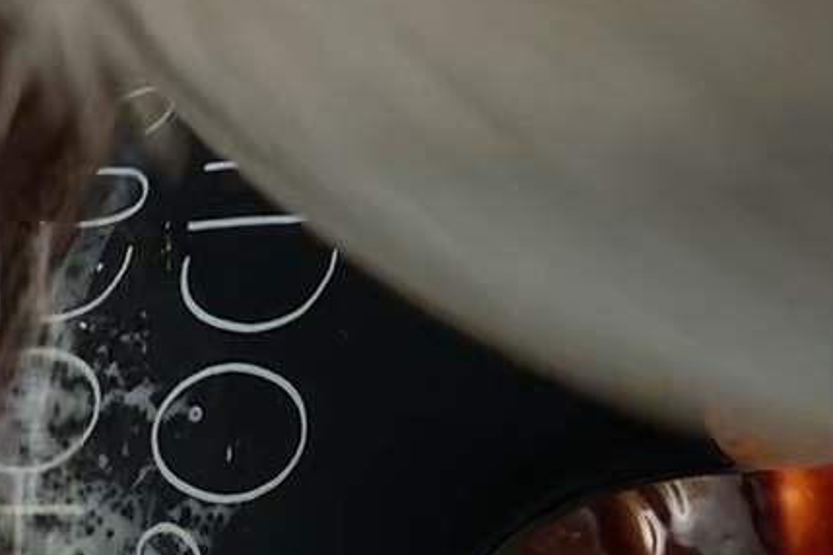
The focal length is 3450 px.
| the black silicone spatula seen at x=268, y=427 camera depth | 31.1 cm |
